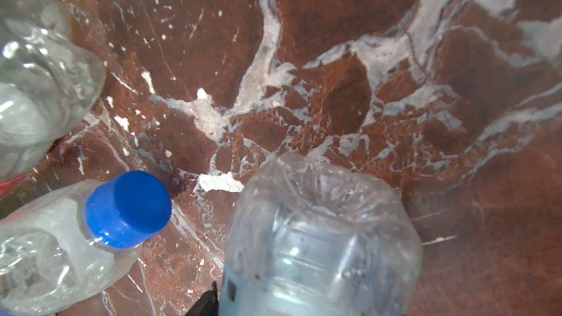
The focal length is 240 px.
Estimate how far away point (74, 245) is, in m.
0.102
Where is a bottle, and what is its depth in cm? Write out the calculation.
Pixel: (63, 247)
Opposite edges: (29, 203), (79, 300)
Span in pixels = sqrt((79 - 29)**2 + (300 - 203)**2) = 109 px
True span ~ 4.7 cm
Depth = focal length * true span / span in pixels = 240 * 4.7 / 109 = 10.3 cm
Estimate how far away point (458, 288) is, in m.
0.111
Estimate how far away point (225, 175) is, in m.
0.123
